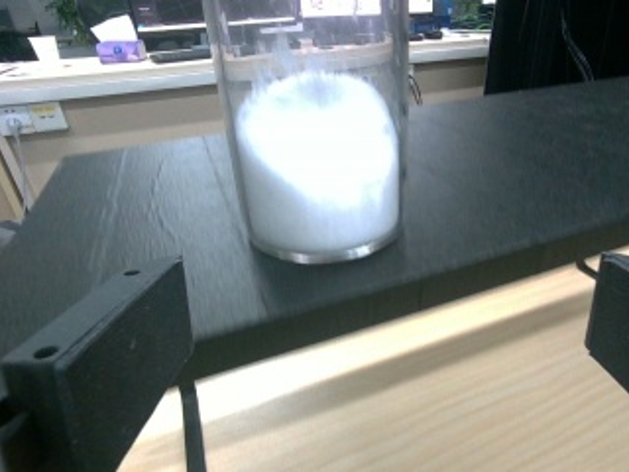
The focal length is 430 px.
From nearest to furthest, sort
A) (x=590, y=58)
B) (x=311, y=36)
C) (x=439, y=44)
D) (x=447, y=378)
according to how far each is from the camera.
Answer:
1. (x=311, y=36)
2. (x=447, y=378)
3. (x=590, y=58)
4. (x=439, y=44)

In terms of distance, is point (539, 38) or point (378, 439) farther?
point (539, 38)

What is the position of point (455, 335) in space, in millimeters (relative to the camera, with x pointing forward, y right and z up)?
(341, 116, -82)

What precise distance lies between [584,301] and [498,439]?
7.19 inches

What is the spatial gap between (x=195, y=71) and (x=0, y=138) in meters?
0.589

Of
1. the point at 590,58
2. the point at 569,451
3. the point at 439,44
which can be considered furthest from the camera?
the point at 439,44

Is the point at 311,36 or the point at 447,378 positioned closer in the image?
the point at 311,36

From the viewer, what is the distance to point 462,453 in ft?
0.819

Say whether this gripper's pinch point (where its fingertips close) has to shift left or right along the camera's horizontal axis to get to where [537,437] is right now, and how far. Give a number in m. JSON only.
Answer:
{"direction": "right", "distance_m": 0.119}

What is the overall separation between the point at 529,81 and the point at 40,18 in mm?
3076

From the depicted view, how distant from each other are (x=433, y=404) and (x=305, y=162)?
211mm

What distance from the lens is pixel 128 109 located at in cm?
134.7

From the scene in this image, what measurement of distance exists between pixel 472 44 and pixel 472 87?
0.707 feet

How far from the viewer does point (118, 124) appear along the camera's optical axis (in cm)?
136.1

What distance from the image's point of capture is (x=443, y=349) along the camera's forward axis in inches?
12.95

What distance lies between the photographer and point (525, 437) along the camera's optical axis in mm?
253

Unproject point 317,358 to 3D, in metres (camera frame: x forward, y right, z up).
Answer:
(0.334, 0.003, -0.096)

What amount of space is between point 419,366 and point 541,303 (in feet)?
0.459

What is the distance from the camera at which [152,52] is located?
157.8cm

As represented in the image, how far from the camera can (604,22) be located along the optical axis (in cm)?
122.0

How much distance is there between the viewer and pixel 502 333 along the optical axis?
0.339m

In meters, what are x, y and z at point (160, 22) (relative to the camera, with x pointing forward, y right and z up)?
(1.522, -0.528, 0.737)

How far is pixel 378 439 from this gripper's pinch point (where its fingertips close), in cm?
19.5

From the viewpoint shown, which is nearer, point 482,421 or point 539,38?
point 482,421

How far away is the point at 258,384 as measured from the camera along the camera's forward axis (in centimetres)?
31.6

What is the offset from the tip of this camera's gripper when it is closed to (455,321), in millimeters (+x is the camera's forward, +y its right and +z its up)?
(245, 101, -66)

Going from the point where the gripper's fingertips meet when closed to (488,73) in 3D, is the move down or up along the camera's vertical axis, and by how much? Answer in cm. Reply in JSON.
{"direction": "up", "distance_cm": 58.3}
